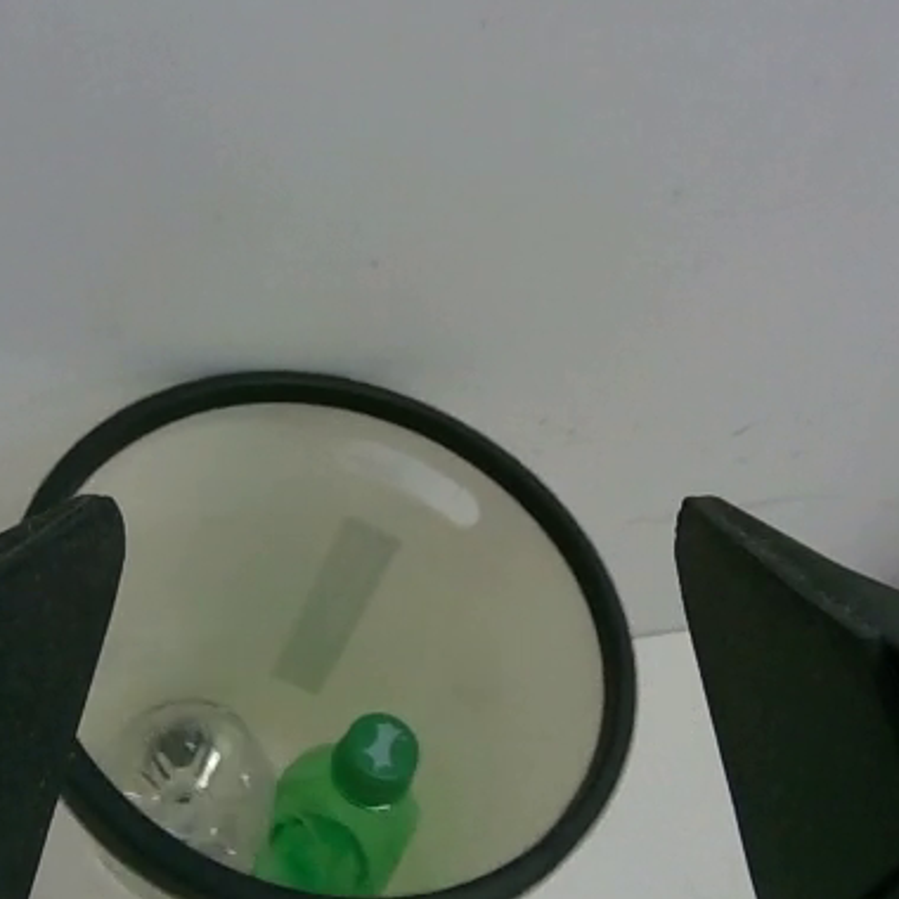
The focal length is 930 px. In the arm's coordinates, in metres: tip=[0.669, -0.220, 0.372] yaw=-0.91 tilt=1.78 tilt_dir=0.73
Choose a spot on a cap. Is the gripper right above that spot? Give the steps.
Cap: at (374, 758)
Going straight down, the gripper lands at: (240, 857)
Offset right in the image ≈ 0.052 m
Offset up in the image ≈ 0.077 m
Image right, in the arm's axes = (cos(yaw), sin(yaw)) = (cos(-0.91), sin(-0.91)) = (0.614, -0.790)
Image up, in the arm's axes = (-sin(yaw), cos(yaw)) = (0.790, 0.614)
Move = offset right · image right + offset up · image up = 0.052 · (0.614, -0.790) + 0.077 · (0.790, 0.614) = (0.093, 0.006) m
Goal = tip + move = (0.669, -0.220) + (0.093, 0.006) = (0.762, -0.214) m
Length of the move = √(0.093² + 0.006²) = 0.093 m
Lined up (within 0.02 m)? 0.093 ≥ 0.02, so no
